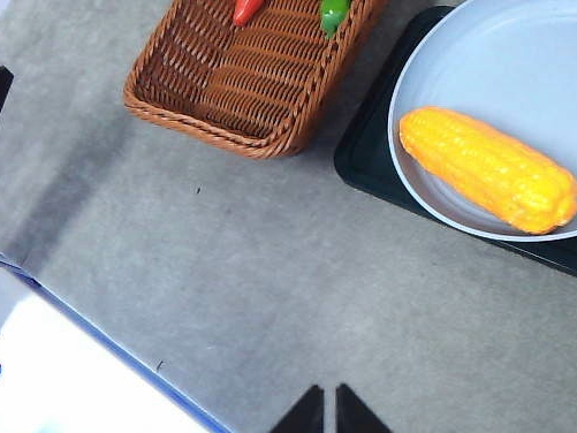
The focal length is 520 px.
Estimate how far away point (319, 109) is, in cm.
39.0
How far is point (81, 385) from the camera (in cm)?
44.5
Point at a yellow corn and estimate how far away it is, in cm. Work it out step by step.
Position in the image: (491, 167)
Edge pixels: (404, 116), (573, 217)
Span in the image = sqrt((573 - 404)^2 + (217 - 116)^2) = 197 px
Real span: about 12.9 cm
Distance from the camera = focal length * real span / span in the image = 520 * 12.9 / 197 = 34.1 cm
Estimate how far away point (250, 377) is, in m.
0.384
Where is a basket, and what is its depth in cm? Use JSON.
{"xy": [244, 89], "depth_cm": 46.6}
